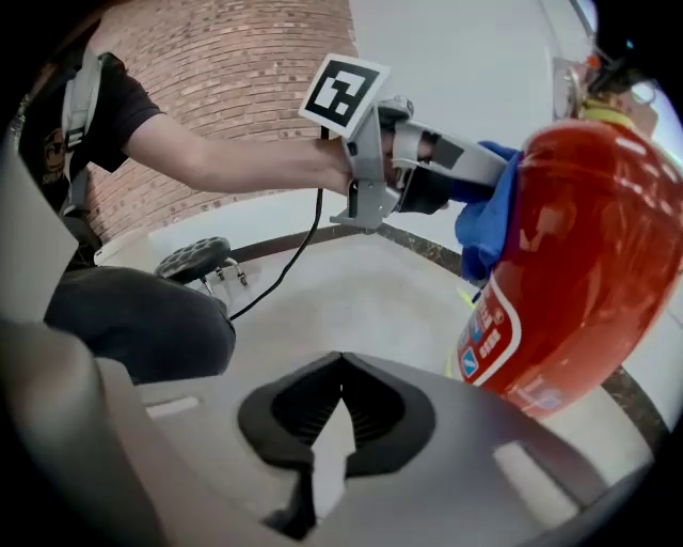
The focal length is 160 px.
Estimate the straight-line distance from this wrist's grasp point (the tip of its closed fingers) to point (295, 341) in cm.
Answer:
36.1

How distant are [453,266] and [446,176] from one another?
0.631 meters

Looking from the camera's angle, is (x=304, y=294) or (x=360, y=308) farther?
(x=304, y=294)

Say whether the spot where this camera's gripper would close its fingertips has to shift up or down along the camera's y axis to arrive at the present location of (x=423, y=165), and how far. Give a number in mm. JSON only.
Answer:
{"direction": "up", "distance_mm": 137}

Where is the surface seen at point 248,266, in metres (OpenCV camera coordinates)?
(-0.544, -0.044, 0.839)

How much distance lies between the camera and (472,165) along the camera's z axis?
8.7cm

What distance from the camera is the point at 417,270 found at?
665mm

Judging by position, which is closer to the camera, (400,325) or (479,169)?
(479,169)

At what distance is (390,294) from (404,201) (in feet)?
1.419

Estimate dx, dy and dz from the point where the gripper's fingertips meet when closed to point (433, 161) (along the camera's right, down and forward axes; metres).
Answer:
(0.074, -0.137, -0.010)

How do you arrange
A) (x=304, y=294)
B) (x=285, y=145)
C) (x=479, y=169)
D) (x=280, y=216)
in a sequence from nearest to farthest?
(x=479, y=169) → (x=285, y=145) → (x=304, y=294) → (x=280, y=216)

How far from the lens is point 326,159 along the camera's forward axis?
0.147m

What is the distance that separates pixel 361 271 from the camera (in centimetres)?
69.3

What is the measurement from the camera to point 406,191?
0.147 m

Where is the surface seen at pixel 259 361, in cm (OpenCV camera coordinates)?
(-21.9, 22.8, 36.4)

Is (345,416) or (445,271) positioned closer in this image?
(345,416)

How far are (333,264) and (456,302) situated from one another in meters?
0.539

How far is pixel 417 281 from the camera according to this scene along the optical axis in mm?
600

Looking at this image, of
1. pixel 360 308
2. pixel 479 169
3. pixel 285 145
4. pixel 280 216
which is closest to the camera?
pixel 479 169

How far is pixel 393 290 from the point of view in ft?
1.876

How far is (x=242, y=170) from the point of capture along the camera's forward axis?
148 mm

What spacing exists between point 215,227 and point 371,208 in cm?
100.4

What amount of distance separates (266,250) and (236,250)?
181 millimetres

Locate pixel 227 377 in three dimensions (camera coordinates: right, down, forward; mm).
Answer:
(-298, 266, 320)

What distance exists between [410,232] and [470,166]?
77.3 cm

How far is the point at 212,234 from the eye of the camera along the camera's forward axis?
0.771 m

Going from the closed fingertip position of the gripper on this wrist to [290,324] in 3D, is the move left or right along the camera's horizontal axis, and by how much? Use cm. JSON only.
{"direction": "left", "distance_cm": 15.6}
